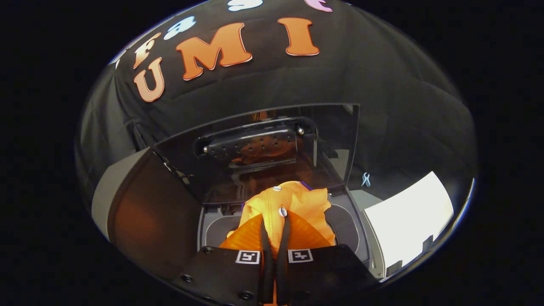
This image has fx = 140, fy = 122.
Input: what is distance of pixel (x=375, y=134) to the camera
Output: 802 mm
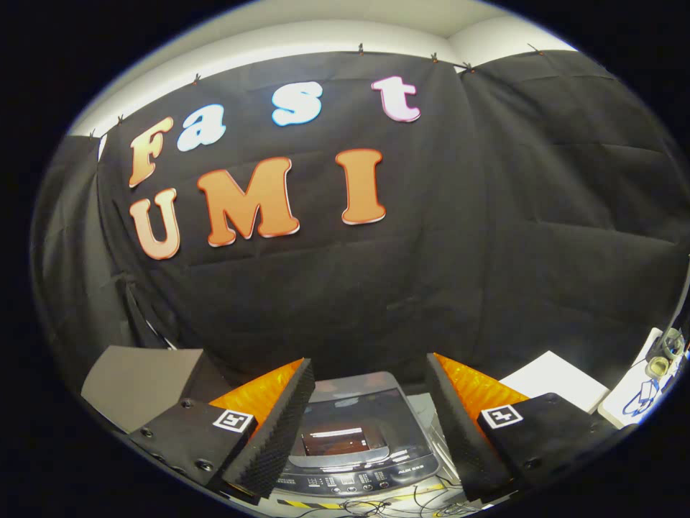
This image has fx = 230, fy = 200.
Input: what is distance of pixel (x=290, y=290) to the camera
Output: 971 mm
